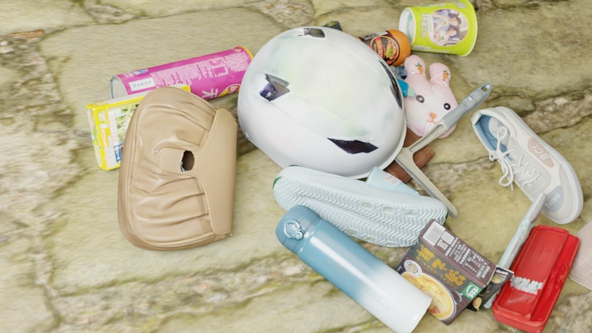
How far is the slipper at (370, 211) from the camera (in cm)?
96.4
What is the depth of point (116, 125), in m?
0.92
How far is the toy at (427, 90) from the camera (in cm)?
118.1
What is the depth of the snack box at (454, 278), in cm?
91.1
